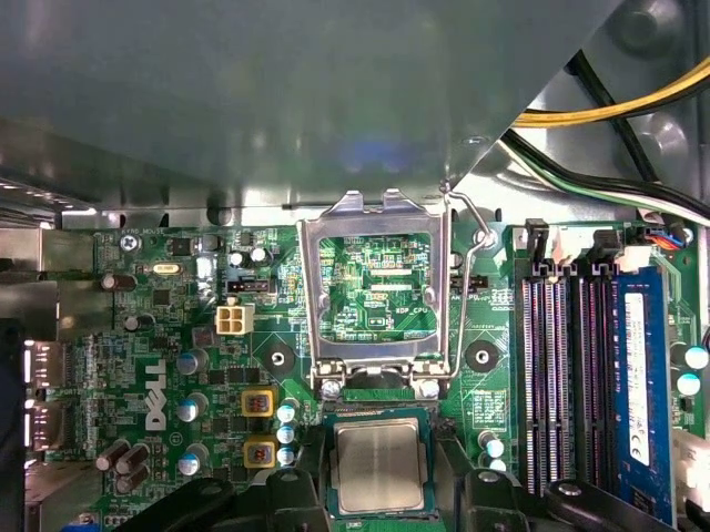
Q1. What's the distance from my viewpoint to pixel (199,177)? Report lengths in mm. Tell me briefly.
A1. Around 127mm.

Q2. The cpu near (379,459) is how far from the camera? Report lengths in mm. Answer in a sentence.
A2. Its depth is about 155mm.

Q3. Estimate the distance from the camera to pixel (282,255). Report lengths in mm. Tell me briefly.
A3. Roughly 164mm from the viewpoint.

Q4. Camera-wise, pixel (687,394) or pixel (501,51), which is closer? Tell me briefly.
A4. Pixel (501,51).

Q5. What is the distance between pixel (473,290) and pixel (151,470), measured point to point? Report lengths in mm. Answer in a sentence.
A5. I'd say 135mm.

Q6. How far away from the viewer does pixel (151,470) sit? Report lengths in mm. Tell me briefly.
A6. About 162mm from the camera.

